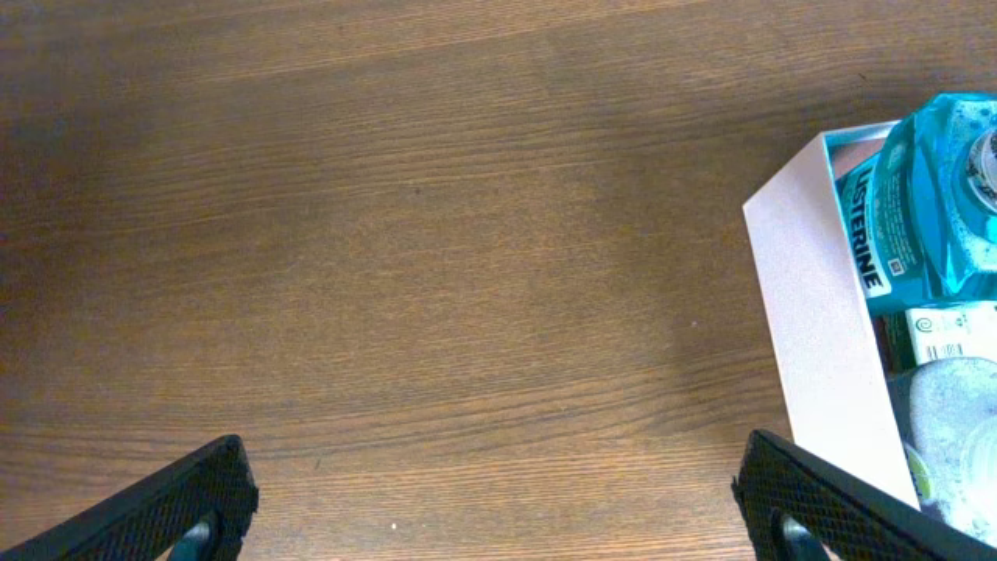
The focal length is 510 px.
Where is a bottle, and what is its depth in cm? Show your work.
Position in the image: (919, 194)
Edges: (917, 112), (917, 306)
Apparent size = 306 - 112 = 194 px
Real size: about 7.3 cm
Distance = focal length * real size / apparent size = 510 * 7.3 / 194 = 19.2 cm
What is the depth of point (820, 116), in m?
0.32
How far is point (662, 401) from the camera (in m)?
0.29
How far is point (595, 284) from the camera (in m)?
0.31
